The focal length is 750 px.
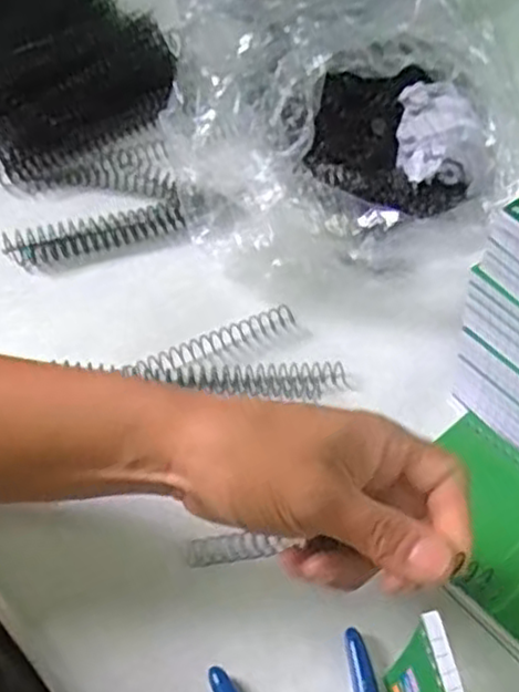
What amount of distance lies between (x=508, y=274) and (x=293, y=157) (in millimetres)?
188

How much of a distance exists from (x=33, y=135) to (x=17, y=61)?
4.6 centimetres

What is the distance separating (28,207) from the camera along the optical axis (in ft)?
1.702

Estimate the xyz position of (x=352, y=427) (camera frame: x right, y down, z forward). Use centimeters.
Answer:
(3.6, 3.2, 28.7)

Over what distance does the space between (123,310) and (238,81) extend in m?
0.151

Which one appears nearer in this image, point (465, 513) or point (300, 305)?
point (465, 513)

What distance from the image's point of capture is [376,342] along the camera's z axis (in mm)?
451

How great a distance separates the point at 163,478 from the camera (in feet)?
0.965

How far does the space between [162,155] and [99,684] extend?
14.29 inches

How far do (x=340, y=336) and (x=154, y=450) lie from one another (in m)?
0.193

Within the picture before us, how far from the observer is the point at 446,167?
50.9 centimetres

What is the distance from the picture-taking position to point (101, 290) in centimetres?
48.7

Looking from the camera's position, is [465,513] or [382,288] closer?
[465,513]

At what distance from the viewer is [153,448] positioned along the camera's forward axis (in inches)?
11.35

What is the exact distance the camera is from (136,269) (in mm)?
492

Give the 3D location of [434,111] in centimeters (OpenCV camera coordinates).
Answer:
(11.3, -14.5, 49.9)

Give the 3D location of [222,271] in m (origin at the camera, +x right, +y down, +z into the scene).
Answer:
(-0.021, -0.042, 0.474)

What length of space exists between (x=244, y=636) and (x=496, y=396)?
17.7cm

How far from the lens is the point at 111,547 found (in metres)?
0.370

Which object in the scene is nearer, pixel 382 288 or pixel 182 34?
pixel 382 288

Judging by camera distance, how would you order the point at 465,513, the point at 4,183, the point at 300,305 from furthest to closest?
the point at 4,183 > the point at 300,305 > the point at 465,513

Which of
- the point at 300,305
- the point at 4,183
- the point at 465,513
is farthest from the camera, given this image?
the point at 4,183

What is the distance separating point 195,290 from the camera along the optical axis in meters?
0.476
